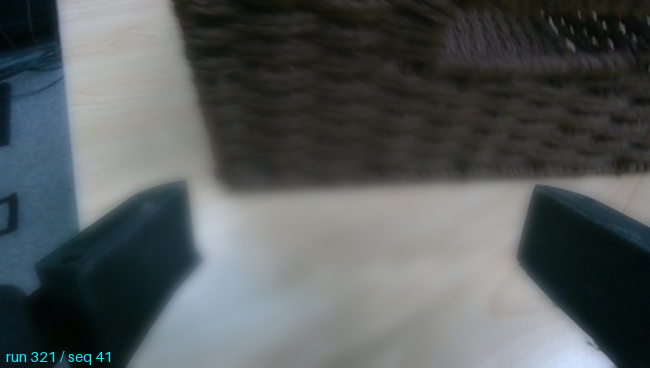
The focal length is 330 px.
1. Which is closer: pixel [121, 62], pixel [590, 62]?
pixel [590, 62]
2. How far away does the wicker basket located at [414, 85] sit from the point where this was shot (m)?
0.13 m
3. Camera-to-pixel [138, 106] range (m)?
0.21 m
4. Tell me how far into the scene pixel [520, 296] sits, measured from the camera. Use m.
0.15 m
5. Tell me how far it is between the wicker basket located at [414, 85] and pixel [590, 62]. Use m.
0.07 m
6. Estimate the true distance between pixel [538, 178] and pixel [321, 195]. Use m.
0.13 m
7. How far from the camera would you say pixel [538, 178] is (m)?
0.19 m
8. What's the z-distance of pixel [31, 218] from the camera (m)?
0.84 m
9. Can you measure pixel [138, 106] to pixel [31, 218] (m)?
0.90 m
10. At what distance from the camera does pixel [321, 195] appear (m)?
0.18 m
